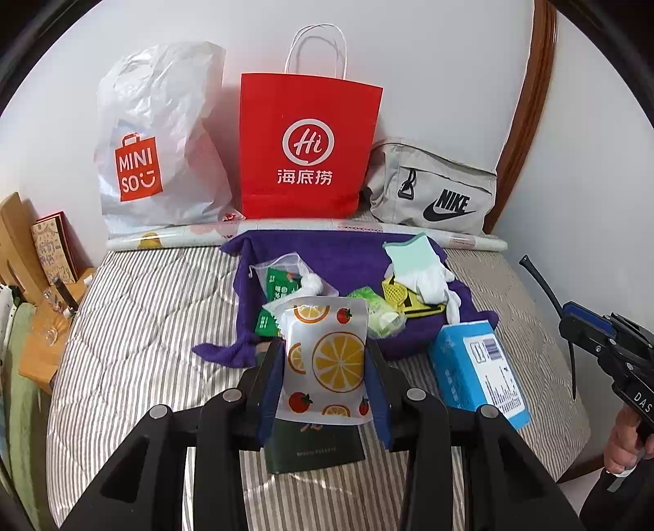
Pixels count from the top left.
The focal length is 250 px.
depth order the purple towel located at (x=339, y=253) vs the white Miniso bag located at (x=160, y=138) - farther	the purple towel
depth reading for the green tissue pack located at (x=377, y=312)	0.305 m
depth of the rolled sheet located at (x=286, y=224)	0.398 m
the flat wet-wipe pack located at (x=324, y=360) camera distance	0.112 m
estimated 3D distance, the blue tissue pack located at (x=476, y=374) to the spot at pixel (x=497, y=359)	0.048 m
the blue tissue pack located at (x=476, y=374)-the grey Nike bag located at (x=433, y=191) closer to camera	the blue tissue pack
